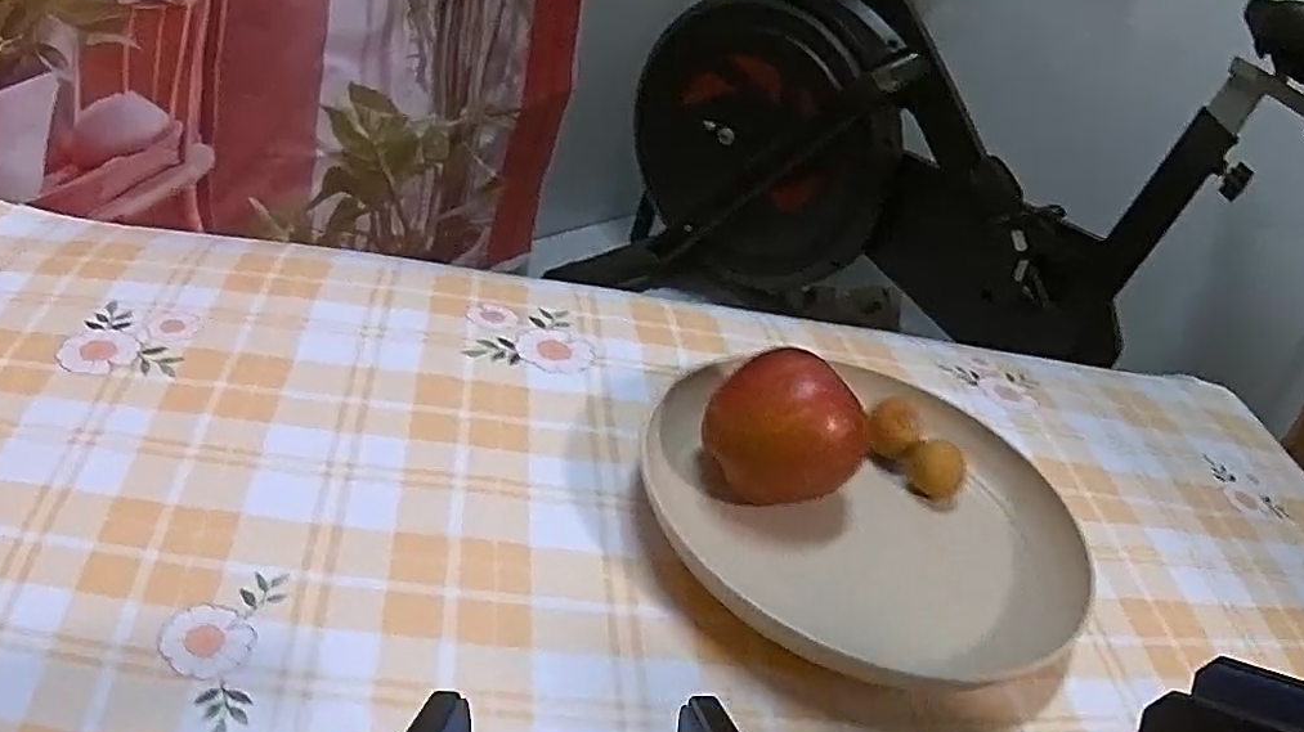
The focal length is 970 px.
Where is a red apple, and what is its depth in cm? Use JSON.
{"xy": [784, 427], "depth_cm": 35.4}
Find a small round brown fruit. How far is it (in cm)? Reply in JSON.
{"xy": [935, 468], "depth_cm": 40.5}
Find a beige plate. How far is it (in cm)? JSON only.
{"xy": [884, 584], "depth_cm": 36.3}
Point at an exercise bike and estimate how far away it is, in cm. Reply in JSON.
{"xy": [778, 97], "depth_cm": 132.5}
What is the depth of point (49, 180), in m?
0.559
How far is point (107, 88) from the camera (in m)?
0.567
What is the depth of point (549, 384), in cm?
43.6
